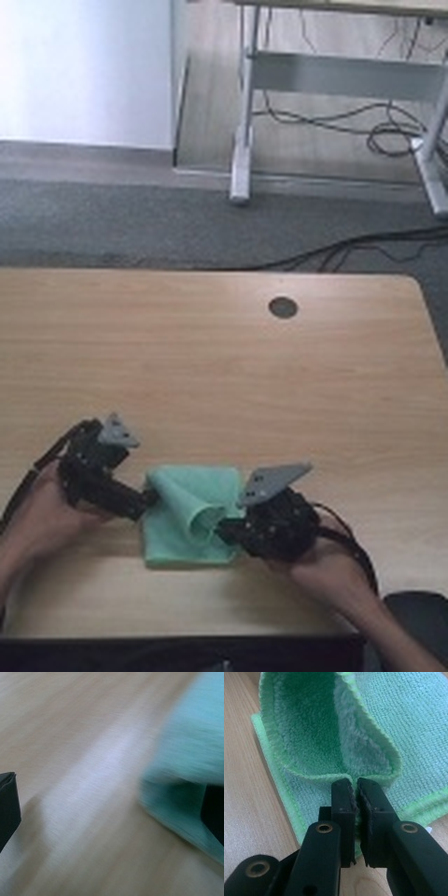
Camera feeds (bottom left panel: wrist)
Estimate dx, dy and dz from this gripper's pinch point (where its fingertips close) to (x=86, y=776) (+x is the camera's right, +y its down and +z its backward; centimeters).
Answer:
(-1.7, -0.6, -0.2)

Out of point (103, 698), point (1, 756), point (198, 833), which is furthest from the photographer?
point (103, 698)

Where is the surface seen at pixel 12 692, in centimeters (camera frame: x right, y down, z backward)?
(-6.6, -6.1, -13.0)

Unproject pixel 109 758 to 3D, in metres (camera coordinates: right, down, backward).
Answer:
(-0.002, -0.015, -0.119)

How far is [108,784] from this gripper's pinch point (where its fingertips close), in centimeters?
0.5

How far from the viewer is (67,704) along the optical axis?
130 millimetres

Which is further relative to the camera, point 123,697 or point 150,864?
point 123,697

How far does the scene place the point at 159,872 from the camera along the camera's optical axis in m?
0.101

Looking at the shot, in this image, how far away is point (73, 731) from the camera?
0.405 feet

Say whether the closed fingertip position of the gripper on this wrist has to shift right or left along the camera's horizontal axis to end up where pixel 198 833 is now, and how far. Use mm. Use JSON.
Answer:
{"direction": "right", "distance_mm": 36}

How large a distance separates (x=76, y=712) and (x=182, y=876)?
0.364 ft

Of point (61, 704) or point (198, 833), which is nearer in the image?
point (198, 833)

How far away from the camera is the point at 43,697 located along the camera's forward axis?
130 millimetres

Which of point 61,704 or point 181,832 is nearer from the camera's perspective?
point 181,832

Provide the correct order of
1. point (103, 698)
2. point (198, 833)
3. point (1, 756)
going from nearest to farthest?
1. point (198, 833)
2. point (1, 756)
3. point (103, 698)

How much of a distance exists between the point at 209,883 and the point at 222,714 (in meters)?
0.085

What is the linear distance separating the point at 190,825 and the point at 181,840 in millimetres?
18

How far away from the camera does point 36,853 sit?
0.098 metres

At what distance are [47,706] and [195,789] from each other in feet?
0.332

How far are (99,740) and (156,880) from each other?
8.2 centimetres

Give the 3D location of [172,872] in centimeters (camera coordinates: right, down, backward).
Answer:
(2.9, 4.4, -10.1)

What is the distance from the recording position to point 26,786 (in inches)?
4.28

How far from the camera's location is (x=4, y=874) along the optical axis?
93 millimetres

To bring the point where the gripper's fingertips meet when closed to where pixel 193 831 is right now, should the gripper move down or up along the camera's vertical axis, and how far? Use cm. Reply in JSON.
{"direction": "down", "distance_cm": 1.9}

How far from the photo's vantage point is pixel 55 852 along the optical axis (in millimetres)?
99

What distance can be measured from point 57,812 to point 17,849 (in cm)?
2.7

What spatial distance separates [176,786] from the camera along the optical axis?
0.312 ft
